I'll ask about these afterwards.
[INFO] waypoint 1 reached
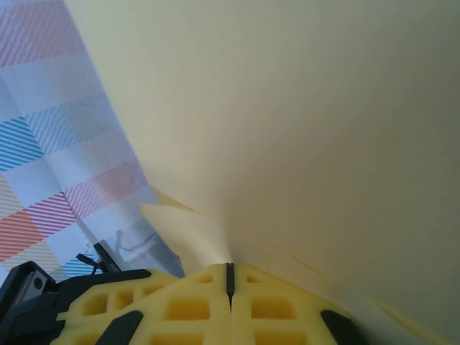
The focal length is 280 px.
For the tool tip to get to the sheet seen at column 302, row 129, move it 1.2 cm to the right, 5.8 cm up and 2.0 cm back.
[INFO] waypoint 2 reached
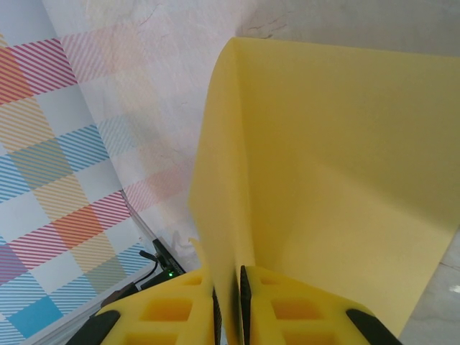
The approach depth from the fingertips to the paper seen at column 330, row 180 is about 2.5 cm.
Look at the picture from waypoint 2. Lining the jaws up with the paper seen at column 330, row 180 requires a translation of 3.7 cm to the right and 2.4 cm up.
